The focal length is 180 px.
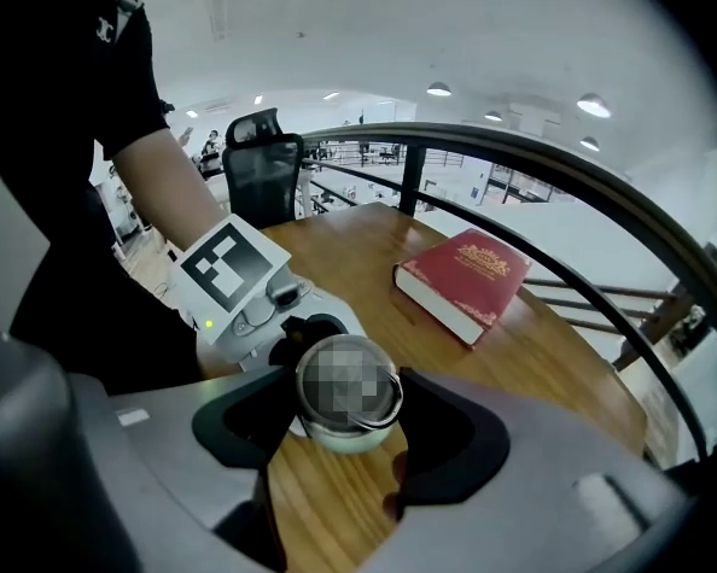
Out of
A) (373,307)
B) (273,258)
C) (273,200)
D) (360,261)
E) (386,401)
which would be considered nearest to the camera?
(386,401)

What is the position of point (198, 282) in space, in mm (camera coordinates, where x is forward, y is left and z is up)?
(103, 112, 2)

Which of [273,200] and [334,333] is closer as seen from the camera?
[334,333]

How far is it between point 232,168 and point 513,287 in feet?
3.85

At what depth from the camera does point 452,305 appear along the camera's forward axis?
0.23 m

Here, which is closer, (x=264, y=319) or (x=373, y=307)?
(x=264, y=319)

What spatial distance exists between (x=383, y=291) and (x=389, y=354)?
116 mm

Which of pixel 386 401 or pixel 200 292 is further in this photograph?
pixel 200 292

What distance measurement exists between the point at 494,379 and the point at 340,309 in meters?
0.23

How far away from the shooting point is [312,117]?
3.33 meters

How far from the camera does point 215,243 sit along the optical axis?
0.369ft

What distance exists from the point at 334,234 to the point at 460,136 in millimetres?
422

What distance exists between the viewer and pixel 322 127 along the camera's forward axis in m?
3.56

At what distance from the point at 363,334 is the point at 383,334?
0.272ft

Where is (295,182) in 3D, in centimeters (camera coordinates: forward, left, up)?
(84.3, 33.0, 54.5)

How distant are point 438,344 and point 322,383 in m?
0.21

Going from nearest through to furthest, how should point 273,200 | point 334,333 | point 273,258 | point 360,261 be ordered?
point 273,258 < point 334,333 < point 360,261 < point 273,200

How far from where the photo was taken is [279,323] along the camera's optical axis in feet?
0.49

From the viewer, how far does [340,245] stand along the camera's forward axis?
421 millimetres

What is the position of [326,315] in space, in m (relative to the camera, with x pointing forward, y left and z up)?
(0.171, 0.030, -0.028)

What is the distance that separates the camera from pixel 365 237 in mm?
451

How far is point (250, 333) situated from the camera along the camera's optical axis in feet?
0.44

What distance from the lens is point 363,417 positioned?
0.07 metres
